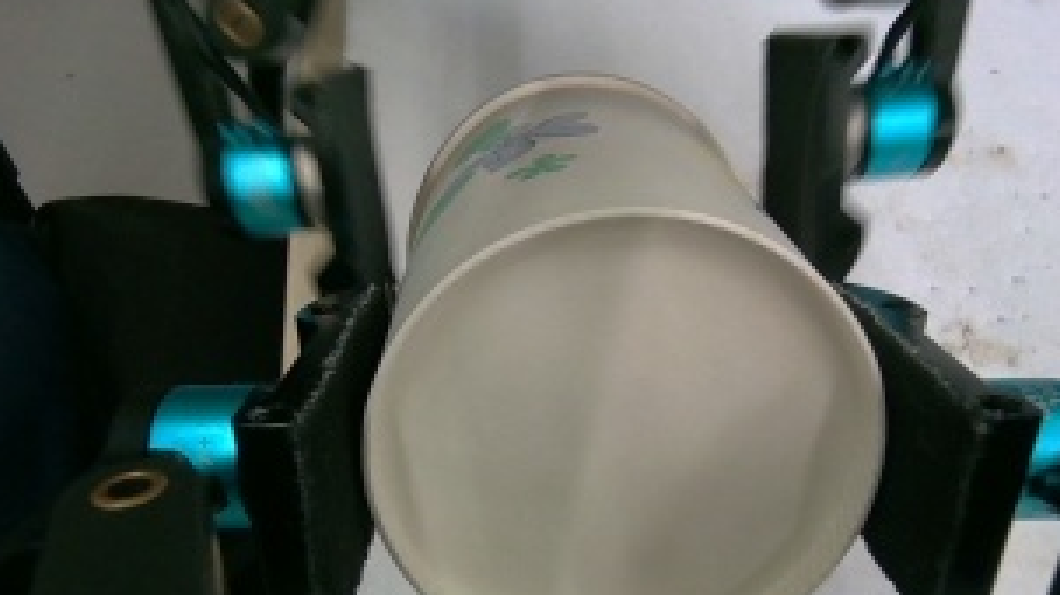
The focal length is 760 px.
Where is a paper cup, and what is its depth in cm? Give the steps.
Location: (620, 453)
Opposite edges: (393, 552), (784, 240)
Span in the image = √((784 - 393)² + (552 - 240)²) = 500 px
Physical span ≈ 5.3 cm
Distance from the camera = focal length × physical span / span in the image = 760 × 5.3 / 500 = 8.1 cm
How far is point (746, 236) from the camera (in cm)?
7.3
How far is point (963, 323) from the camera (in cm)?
21.3
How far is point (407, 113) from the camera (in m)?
0.244
